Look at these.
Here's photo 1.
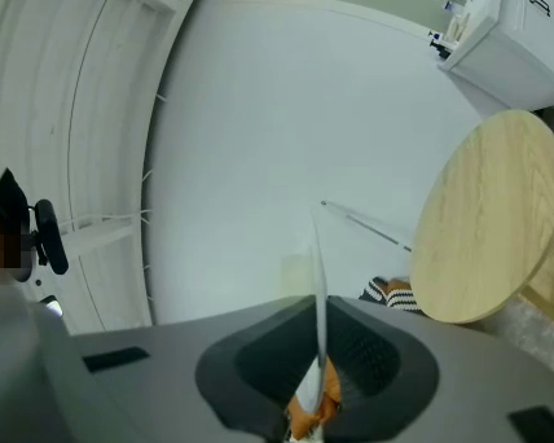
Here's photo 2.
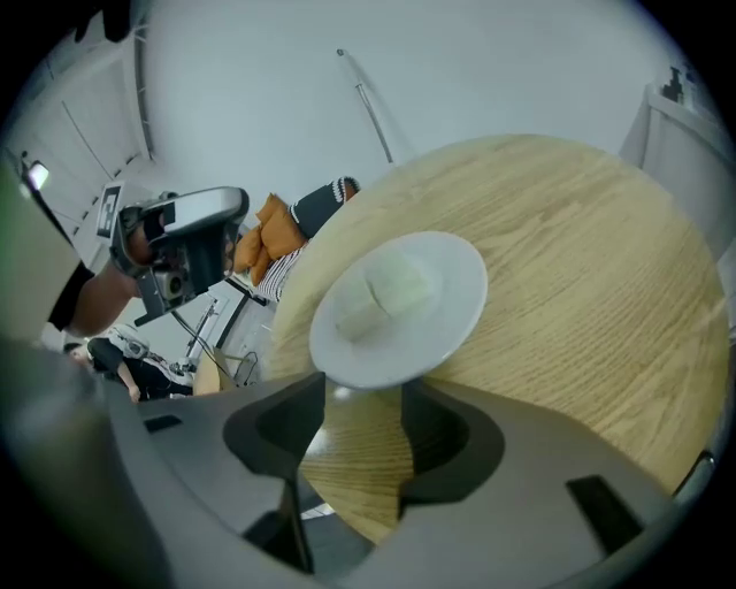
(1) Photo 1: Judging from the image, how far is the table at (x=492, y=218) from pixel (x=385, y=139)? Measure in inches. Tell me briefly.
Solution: ~30.0in
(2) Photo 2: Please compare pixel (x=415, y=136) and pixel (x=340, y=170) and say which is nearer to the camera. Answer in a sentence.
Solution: The closer one is pixel (x=415, y=136).
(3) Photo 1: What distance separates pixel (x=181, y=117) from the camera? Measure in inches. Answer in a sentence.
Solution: It's about 52.7in away.
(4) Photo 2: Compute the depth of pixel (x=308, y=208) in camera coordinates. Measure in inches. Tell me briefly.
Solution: Depth: 42.6in.
